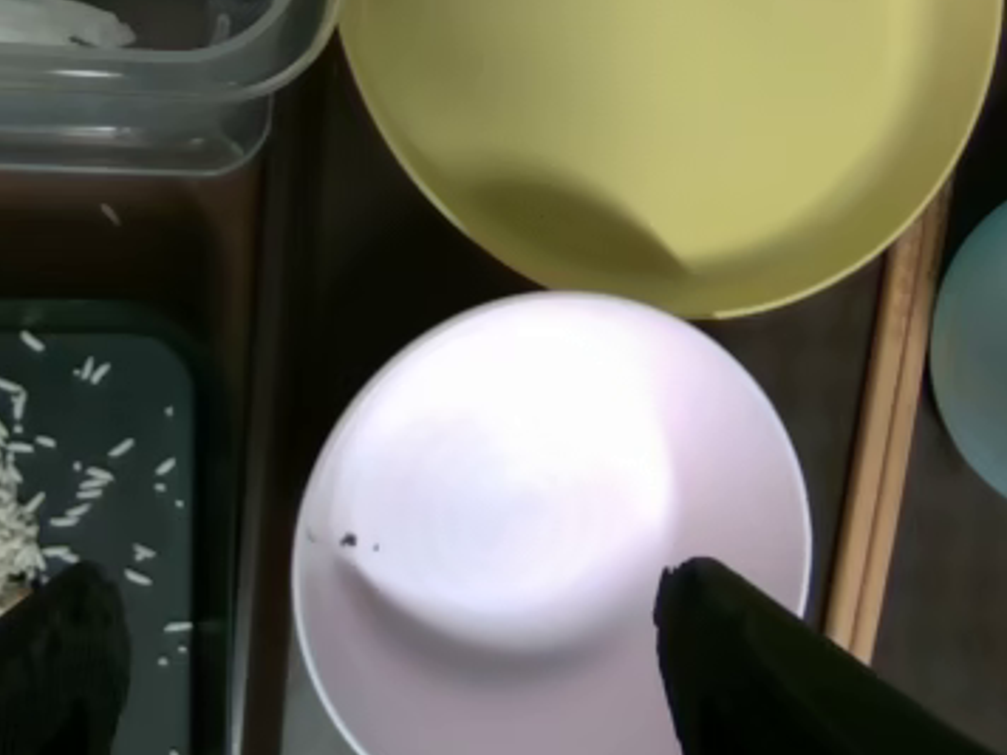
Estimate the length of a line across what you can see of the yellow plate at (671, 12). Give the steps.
Actual span ≈ 17.4 cm
Edges: (346, 45), (994, 45)
Span in pixels = 994 - 346 = 648 px
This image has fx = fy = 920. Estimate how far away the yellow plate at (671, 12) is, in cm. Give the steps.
Distance = focal length * actual span / span in pixels = 920 * 17.4 / 648 = 24.7 cm
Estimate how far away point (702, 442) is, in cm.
22.9
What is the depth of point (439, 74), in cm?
24.2
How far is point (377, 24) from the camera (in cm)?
23.8
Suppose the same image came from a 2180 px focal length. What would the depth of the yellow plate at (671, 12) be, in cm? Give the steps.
Distance = focal length * actual span / span in pixels = 2180 * 17.4 / 648 = 58.5 cm
